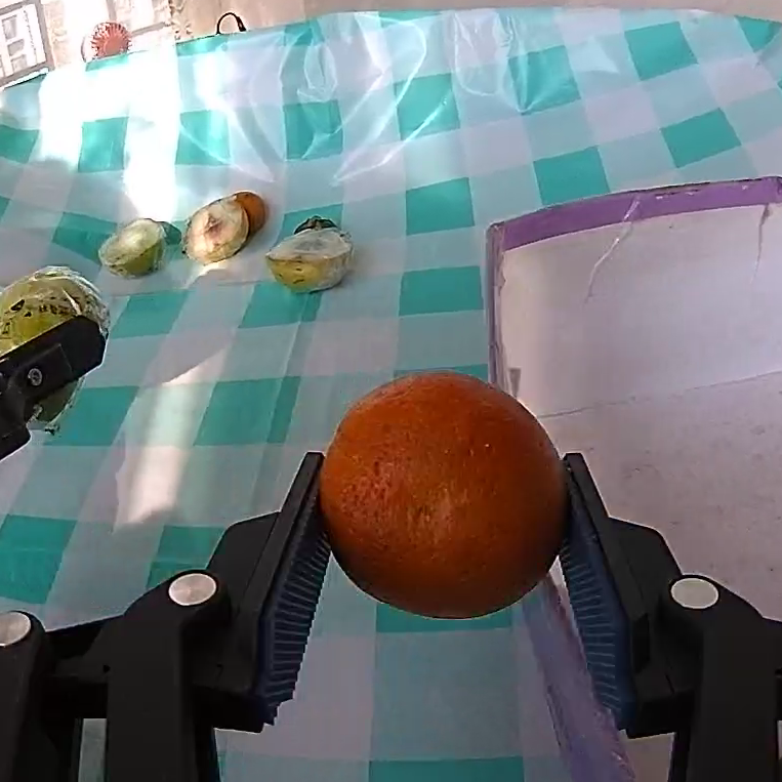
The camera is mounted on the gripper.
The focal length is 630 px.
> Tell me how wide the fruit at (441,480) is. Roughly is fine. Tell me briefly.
Looks like 41mm.
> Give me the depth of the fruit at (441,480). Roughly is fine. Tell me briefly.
Roughly 95mm from the viewpoint.
